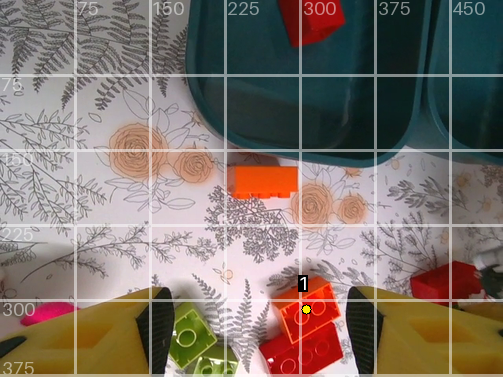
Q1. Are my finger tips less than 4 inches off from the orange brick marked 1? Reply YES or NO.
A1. NO.

